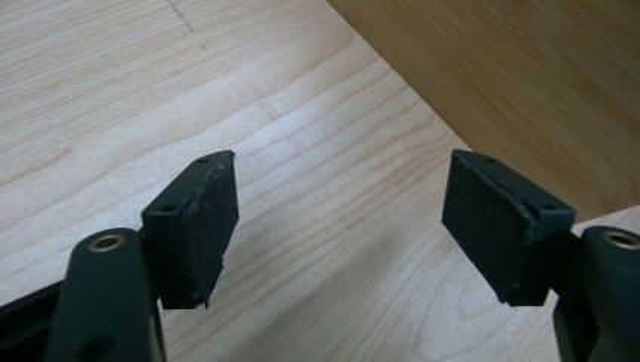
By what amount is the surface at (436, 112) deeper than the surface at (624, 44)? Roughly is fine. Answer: roughly 6 cm
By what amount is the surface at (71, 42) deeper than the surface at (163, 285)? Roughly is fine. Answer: roughly 6 cm
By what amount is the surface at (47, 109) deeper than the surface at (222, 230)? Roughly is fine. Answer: roughly 3 cm
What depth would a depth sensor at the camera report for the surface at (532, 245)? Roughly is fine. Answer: roughly 6 cm
